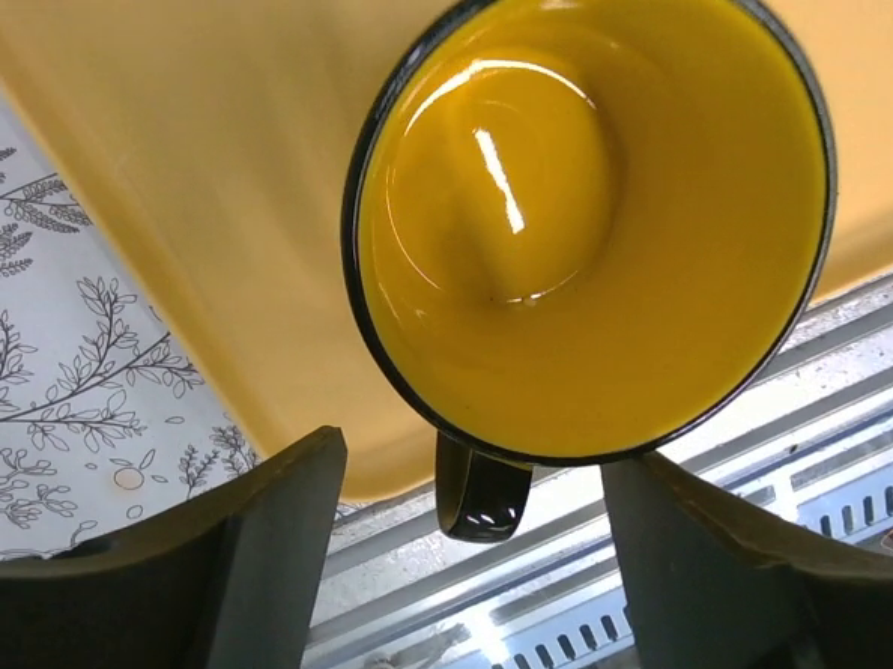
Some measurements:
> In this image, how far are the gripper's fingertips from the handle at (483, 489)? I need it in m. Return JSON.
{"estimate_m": 0.013}
